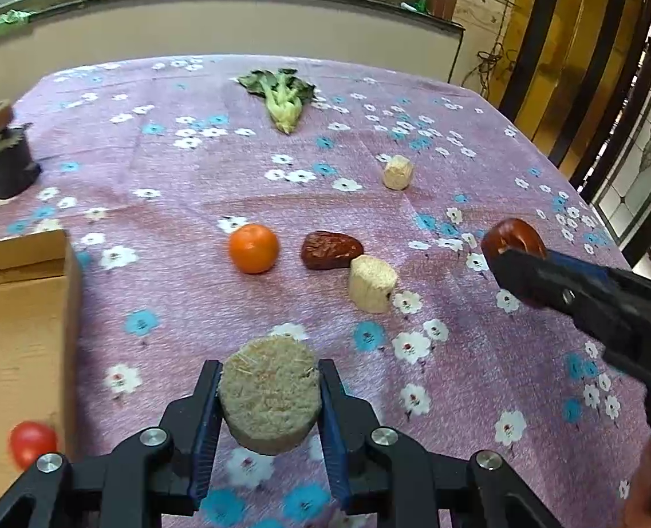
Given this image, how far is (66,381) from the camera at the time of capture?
0.432 feet

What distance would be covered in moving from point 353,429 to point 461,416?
0.148m

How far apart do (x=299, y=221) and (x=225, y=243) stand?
6.3 cm

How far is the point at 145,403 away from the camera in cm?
16.1

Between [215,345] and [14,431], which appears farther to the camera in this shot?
[215,345]

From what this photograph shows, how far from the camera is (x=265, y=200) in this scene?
28.9 centimetres

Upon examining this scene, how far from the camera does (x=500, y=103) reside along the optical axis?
130.8 centimetres

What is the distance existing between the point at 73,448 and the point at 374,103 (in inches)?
21.19

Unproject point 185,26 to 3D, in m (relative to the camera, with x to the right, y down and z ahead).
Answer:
(-0.440, -0.833, 0.943)

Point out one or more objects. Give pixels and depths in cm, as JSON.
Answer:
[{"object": "tan round chunk", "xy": [269, 397], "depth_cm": 9.4}]

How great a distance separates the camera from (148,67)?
485 mm

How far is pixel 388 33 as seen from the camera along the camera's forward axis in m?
1.128

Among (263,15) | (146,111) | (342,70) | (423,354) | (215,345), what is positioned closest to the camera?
(215,345)

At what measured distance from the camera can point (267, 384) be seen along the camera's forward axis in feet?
0.316

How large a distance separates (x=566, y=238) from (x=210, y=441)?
45.1 centimetres

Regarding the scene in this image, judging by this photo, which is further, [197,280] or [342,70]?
[342,70]

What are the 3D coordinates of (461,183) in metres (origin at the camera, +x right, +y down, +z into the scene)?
(0.159, -0.092, 0.381)

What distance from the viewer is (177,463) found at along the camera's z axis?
2.60 inches
